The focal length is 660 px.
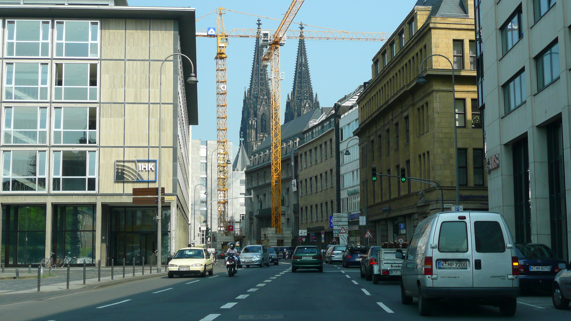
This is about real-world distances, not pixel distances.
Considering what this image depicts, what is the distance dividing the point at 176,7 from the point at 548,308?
35.6 meters

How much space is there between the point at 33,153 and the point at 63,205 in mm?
4047

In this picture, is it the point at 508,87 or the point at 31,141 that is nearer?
the point at 508,87

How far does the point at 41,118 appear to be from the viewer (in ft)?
143

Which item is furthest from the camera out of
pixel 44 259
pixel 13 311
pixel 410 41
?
pixel 410 41

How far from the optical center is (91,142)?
43.8 meters

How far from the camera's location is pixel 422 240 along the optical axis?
1271 centimetres

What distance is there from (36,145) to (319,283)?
26.8 meters

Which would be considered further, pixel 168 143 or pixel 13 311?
pixel 168 143

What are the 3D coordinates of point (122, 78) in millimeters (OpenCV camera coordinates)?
(-10949, -5474, 44512)

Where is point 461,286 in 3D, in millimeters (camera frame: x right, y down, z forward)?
(3100, 2215, 11716)

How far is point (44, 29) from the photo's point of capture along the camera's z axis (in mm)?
44396

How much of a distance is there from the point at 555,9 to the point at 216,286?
16.6m

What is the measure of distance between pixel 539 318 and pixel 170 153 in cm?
3497

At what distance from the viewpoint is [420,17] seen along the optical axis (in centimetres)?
5153

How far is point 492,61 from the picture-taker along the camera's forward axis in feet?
111

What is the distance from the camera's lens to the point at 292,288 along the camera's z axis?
2088cm

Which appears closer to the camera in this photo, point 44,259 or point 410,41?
point 44,259

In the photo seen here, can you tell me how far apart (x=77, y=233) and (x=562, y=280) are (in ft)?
122

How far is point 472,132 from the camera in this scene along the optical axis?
47.2 metres

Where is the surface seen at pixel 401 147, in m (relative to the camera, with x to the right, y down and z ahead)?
(9.75, -1.08, 55.97)

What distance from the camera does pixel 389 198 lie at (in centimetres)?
6027

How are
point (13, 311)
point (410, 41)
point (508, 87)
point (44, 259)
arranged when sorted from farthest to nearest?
1. point (410, 41)
2. point (44, 259)
3. point (508, 87)
4. point (13, 311)
